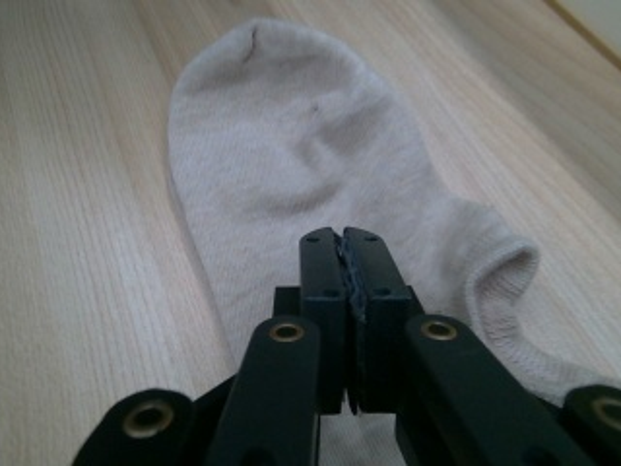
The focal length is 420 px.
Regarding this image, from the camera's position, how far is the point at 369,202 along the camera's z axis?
13.8 cm

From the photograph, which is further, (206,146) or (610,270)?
(206,146)

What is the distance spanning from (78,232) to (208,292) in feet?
0.17

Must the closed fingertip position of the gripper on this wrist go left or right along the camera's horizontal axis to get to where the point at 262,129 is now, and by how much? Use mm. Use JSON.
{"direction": "left", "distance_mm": 24}

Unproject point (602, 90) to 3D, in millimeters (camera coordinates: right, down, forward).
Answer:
(105, -51, 153)

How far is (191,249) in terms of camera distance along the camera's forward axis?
13.5 cm

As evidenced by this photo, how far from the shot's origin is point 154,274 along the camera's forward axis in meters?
0.13

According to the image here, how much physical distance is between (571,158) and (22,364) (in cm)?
18.4

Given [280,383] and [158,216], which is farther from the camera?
[158,216]

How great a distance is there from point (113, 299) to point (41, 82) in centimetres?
10.7

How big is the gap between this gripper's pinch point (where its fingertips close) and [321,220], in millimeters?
26

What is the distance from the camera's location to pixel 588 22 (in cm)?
15.9

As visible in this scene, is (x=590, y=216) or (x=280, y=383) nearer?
(x=280, y=383)

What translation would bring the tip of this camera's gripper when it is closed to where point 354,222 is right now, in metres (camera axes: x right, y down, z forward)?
(0.007, -0.010, 0.022)

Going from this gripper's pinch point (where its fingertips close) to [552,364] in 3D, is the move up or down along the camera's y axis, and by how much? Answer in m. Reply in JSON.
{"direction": "down", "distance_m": 0.023}

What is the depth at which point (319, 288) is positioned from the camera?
2.83 inches

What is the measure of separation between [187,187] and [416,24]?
0.12 m

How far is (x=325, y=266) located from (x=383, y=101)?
3.65 inches

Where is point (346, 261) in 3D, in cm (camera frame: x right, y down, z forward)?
(0.7, 0.6, 8.4)

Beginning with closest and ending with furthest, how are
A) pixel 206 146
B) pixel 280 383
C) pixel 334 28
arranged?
pixel 280 383
pixel 206 146
pixel 334 28

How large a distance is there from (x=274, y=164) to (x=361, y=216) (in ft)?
0.12

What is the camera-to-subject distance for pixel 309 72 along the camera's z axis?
157mm

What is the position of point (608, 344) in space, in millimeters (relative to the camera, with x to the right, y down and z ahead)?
(80, 30, 115)

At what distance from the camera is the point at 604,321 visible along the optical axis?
118 mm

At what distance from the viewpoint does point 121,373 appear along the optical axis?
0.12 meters

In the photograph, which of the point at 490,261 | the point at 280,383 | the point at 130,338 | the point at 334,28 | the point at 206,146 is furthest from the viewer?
the point at 334,28

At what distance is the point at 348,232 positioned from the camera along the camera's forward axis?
0.09m
